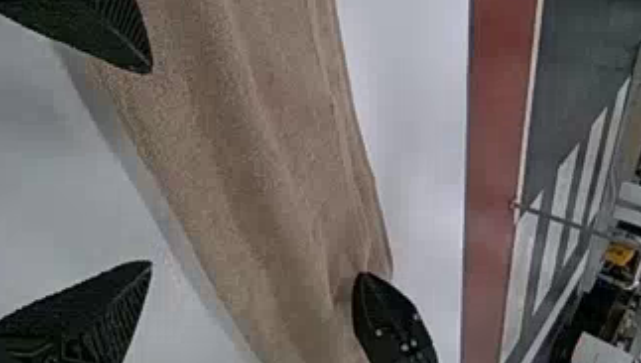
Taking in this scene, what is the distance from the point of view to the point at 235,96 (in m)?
0.246

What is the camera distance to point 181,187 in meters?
0.254

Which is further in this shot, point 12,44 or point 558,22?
point 558,22

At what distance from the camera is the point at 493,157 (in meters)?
2.901

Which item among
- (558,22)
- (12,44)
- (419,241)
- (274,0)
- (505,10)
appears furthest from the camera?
(558,22)

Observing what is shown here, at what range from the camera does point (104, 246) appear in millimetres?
241

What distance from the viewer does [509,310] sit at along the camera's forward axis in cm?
449.2

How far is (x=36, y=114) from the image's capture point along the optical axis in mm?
196

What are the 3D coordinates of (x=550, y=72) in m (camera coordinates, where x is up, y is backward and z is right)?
(0.829, -3.232, 1.745)

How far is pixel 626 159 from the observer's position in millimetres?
6967

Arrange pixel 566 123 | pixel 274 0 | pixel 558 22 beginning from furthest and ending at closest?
1. pixel 566 123
2. pixel 558 22
3. pixel 274 0

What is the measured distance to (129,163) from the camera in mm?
236

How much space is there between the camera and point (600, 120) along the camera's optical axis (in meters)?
4.910

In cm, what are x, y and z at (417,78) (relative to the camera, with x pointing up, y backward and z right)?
(10.0, -41.4, 9.4)

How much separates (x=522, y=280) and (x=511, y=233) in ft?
3.557

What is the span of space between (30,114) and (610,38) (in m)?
5.200

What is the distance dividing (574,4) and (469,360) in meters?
3.141

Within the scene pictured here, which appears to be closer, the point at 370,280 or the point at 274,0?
the point at 274,0

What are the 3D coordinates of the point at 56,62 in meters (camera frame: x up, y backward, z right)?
(0.055, -0.195, -0.123)

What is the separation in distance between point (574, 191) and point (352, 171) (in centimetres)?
551.2

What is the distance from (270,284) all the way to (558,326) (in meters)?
8.085

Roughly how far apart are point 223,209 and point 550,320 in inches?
287.63

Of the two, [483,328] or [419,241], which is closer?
[419,241]
